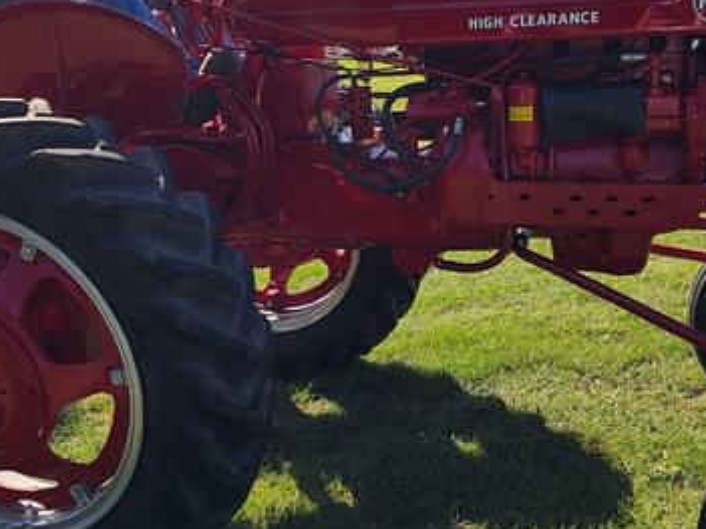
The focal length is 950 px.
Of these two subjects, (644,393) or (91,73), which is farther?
(644,393)

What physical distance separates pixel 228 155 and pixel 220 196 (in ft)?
0.44

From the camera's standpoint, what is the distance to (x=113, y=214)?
226 centimetres

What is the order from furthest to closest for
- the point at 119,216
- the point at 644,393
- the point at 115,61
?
the point at 644,393 > the point at 115,61 > the point at 119,216

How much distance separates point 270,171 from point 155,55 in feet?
1.71

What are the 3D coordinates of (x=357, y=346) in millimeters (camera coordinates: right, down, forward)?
(20, 345, 4009)

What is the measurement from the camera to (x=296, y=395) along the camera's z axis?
3947 millimetres

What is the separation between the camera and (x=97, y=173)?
2299 millimetres

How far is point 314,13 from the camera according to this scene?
2.66 meters

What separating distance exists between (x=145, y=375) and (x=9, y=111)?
2.54 feet

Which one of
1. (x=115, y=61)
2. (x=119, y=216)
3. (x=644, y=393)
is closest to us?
(x=119, y=216)

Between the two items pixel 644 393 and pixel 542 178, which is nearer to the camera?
pixel 542 178

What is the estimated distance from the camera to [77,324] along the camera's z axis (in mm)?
2680

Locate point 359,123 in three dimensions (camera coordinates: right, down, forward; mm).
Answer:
(20, -451, 3014)

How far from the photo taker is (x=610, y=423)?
352 cm

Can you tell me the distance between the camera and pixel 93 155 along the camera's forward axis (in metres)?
2.32

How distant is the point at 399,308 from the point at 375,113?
50.1 inches

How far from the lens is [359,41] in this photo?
261cm

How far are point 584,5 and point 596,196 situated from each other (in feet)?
1.61

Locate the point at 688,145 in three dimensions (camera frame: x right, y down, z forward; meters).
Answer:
(0.87, -0.31, 2.39)

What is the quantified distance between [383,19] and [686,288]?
10.9 feet

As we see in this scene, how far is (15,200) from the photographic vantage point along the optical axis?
7.58ft
